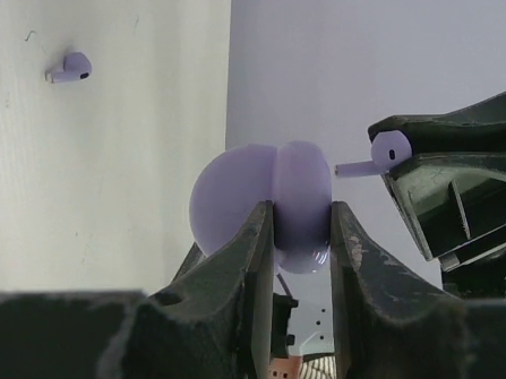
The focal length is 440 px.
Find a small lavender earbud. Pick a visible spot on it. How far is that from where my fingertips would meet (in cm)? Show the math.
Where the fingertips would meet: pixel (302, 206), depth ≈ 14.9 cm
Small lavender earbud: pixel (77, 68), depth ≈ 26.2 cm
Forward = object depth − fingertip depth = 26.2 − 14.9 = 11.3 cm
Right of the fingertips ≈ -13.6 cm
Down from the fingertips ≈ -6.8 cm
Distance = √(forward² + right² + down²) = √(11.3² + (-13.6)² + (-6.8)²) = 18.9 cm
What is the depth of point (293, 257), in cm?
14.4
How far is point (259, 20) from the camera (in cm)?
76.1
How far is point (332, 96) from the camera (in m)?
0.801
